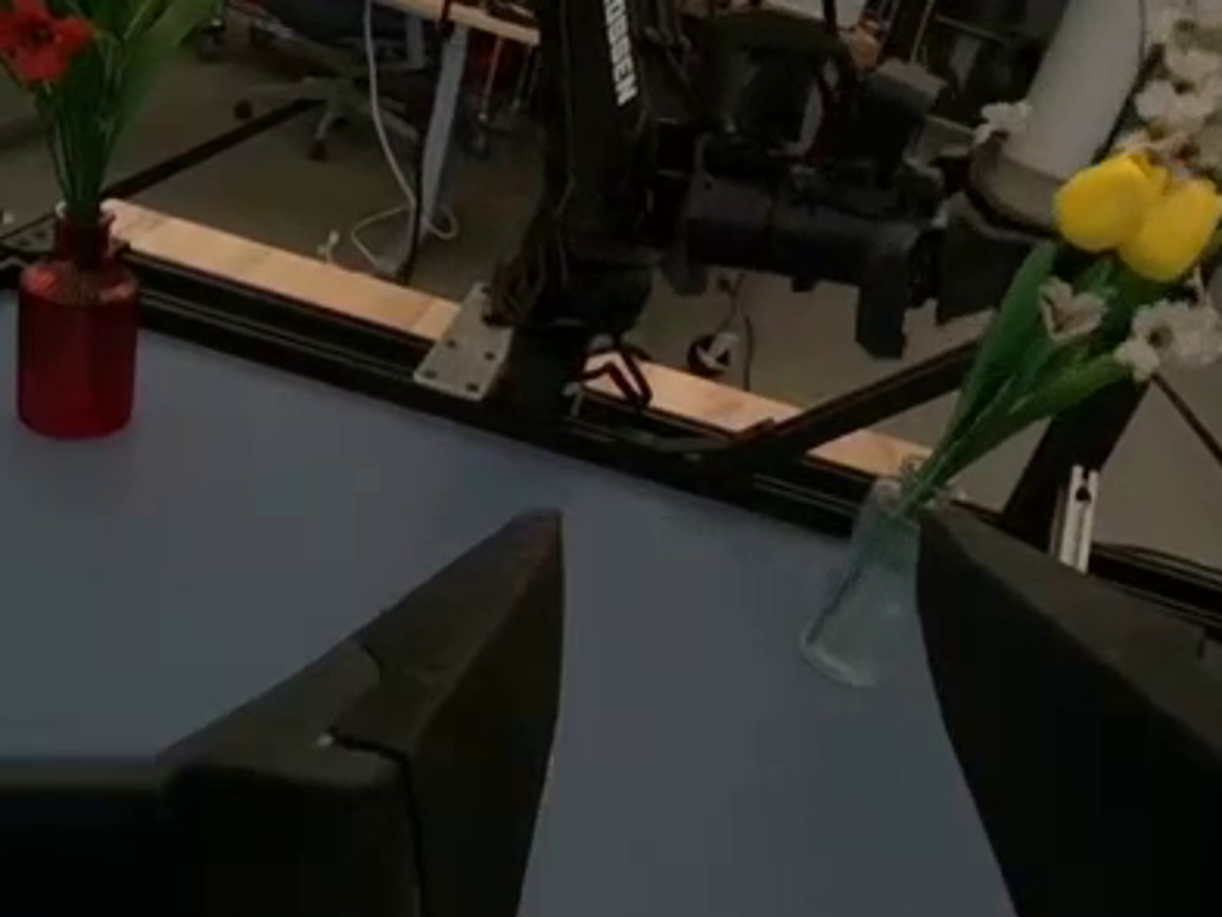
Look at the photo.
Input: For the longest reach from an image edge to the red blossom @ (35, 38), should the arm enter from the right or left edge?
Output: right
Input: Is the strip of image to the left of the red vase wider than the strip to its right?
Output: no
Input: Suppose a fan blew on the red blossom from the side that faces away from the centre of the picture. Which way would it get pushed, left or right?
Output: right
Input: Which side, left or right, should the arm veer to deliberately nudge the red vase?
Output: left
